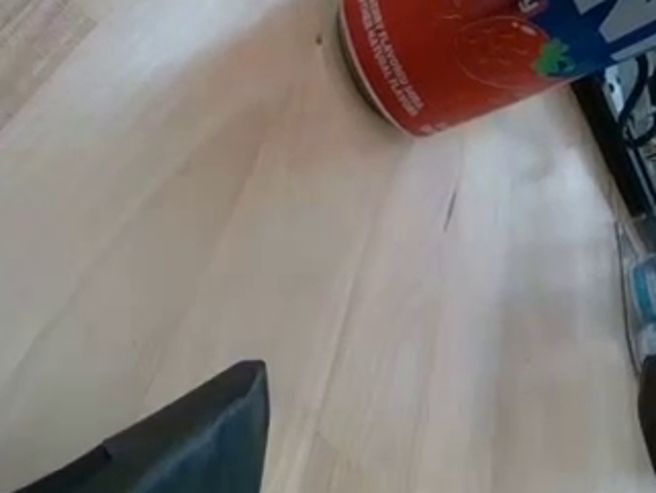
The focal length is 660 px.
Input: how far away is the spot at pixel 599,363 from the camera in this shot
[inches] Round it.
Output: 15
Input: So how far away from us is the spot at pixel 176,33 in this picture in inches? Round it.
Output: 6
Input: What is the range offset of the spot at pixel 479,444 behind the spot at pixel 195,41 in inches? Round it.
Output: 3
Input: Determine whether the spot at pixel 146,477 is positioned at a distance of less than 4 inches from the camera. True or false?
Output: true
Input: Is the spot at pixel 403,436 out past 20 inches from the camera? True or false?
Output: false
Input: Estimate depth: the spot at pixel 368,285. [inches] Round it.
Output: 8
